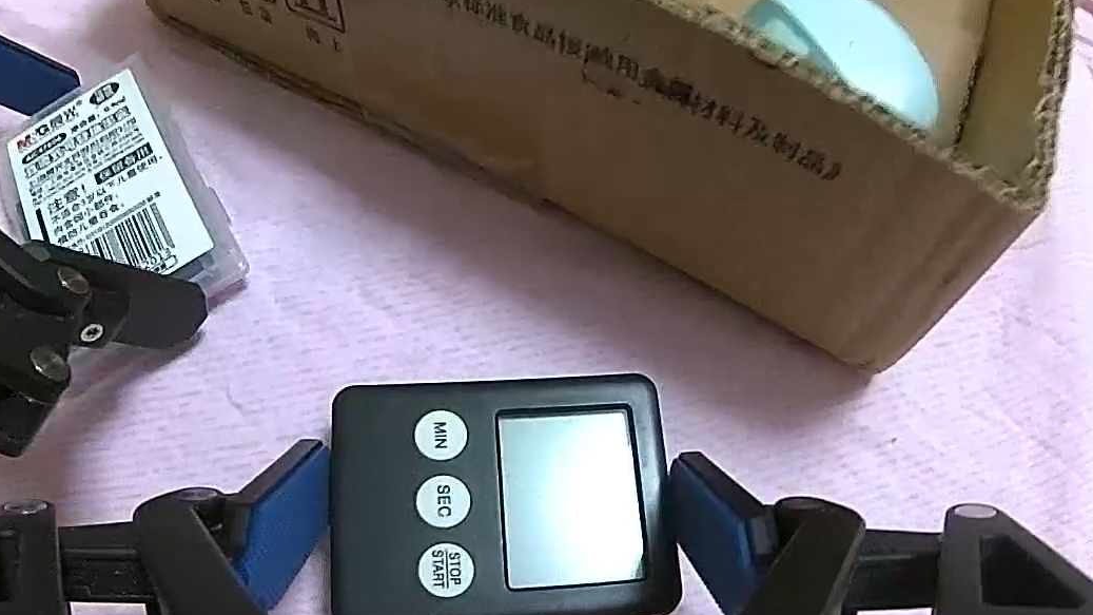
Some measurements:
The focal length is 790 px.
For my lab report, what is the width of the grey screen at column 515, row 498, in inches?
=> 1.1
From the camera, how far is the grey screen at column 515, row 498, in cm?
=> 14.1
